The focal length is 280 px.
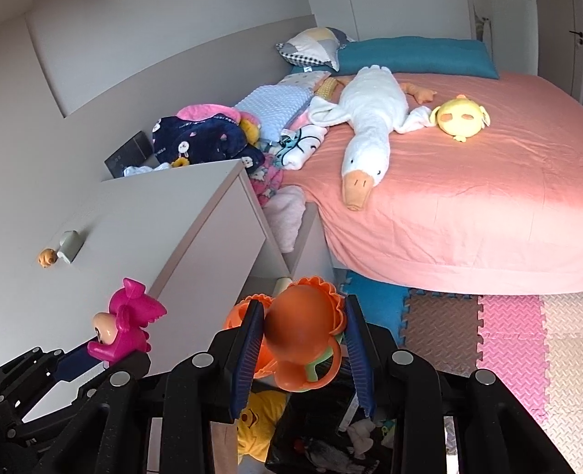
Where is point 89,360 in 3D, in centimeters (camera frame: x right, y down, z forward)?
(-14.0, 8.5, 14.3)

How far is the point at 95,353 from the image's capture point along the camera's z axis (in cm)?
13.3

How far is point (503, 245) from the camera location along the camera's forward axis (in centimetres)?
67.5

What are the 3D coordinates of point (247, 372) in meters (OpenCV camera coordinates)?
(-0.015, 0.044, 0.084)

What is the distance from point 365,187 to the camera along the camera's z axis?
0.731 metres

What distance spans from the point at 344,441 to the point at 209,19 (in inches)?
66.20

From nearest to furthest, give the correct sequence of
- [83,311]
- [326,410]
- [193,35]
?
[83,311]
[326,410]
[193,35]

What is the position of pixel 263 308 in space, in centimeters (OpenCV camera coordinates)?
(-1.2, 3.0, 11.8)

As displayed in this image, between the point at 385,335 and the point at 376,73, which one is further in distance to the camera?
the point at 376,73

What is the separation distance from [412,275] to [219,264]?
712mm

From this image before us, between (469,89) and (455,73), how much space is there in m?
0.298

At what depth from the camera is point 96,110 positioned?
590 millimetres

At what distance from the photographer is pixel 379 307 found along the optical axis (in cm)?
99.5

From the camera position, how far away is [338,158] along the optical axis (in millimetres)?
879

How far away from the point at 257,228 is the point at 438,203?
50.1 cm

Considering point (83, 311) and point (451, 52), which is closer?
point (83, 311)

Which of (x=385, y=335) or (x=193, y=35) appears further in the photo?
(x=193, y=35)

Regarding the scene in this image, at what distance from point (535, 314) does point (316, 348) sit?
111.7 centimetres

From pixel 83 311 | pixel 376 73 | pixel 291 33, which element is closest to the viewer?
pixel 83 311

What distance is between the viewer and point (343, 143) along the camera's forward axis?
0.941m

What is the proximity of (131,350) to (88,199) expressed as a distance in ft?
2.078

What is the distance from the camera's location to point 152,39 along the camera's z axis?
27.86 inches

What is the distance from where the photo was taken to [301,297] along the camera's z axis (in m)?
0.113
